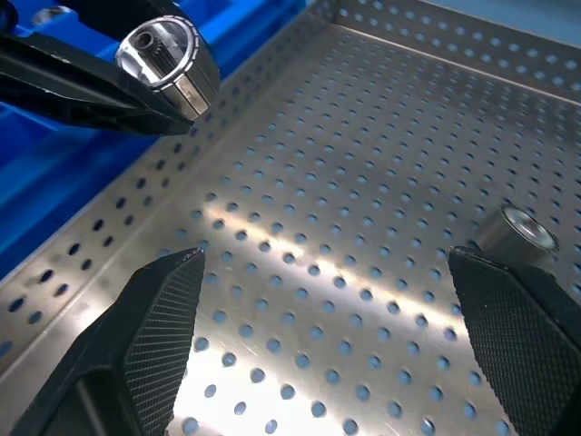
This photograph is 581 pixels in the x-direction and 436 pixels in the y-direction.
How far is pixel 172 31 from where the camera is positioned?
0.16 metres

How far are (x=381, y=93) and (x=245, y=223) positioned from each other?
0.21 metres

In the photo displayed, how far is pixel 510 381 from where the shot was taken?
0.07 metres

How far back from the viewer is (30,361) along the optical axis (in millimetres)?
200

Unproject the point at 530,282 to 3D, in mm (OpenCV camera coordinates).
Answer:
(50, 13, 73)

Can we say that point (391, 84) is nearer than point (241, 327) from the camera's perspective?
No

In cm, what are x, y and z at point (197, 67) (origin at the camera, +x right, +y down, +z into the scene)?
(-3.9, -6.7, 15.8)

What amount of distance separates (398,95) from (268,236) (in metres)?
0.22

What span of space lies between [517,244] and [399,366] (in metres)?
0.11

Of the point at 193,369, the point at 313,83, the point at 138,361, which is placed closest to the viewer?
the point at 138,361

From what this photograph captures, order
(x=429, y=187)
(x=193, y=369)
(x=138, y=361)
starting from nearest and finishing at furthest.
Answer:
(x=138, y=361) → (x=193, y=369) → (x=429, y=187)

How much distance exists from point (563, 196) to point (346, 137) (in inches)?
7.30

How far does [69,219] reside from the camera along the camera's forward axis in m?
0.22

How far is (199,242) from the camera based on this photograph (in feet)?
0.81

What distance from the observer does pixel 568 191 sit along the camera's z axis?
0.972 feet

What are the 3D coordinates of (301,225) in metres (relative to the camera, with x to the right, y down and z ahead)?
(0.011, 0.005, 0.257)

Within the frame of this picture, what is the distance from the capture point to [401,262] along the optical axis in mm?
246

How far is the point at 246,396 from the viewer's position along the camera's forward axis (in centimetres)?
19.3

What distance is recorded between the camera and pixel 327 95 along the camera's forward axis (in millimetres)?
352

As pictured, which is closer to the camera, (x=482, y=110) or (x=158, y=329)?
(x=158, y=329)

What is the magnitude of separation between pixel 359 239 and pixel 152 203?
0.490 feet

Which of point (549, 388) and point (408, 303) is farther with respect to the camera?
point (408, 303)

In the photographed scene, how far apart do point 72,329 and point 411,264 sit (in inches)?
8.66
